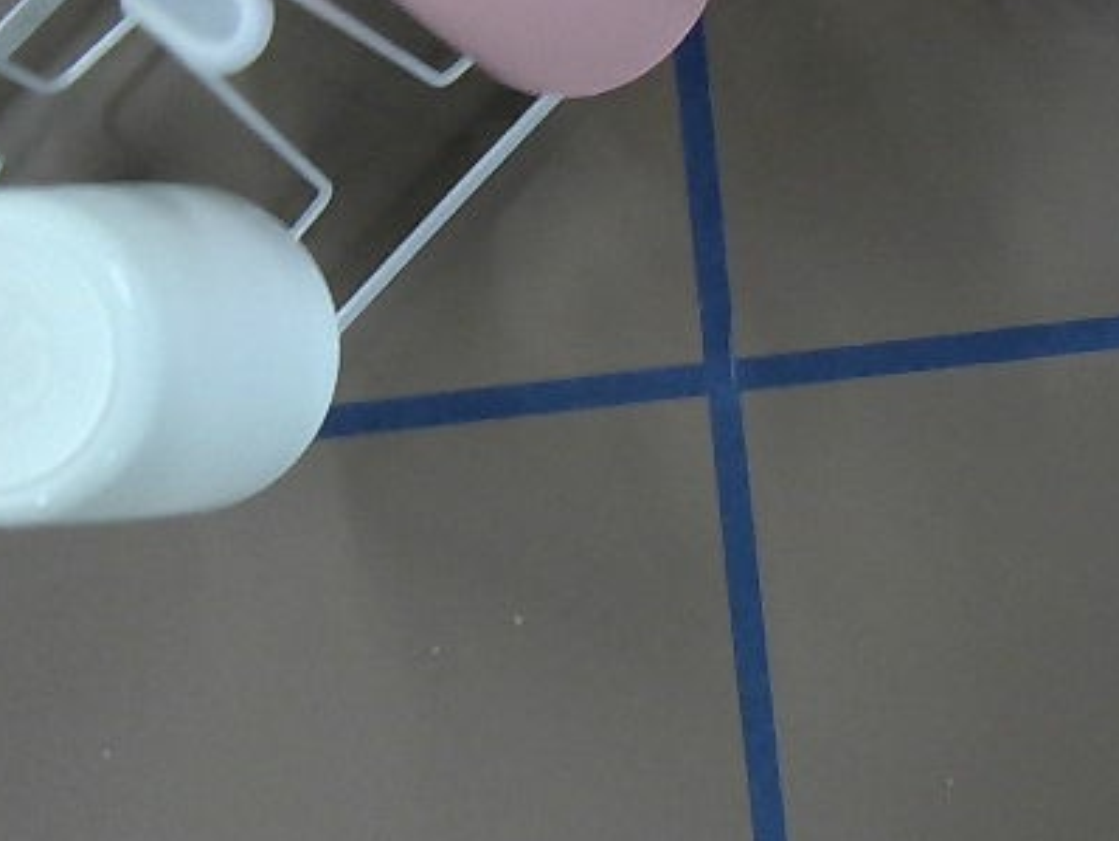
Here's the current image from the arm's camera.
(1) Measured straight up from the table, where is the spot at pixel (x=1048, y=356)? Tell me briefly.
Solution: The spot at pixel (x=1048, y=356) is 0 cm above the table.
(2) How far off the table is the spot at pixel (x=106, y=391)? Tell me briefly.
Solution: The spot at pixel (x=106, y=391) is 16 cm above the table.
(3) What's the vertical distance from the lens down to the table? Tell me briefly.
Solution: The camera is 39 cm above the table.
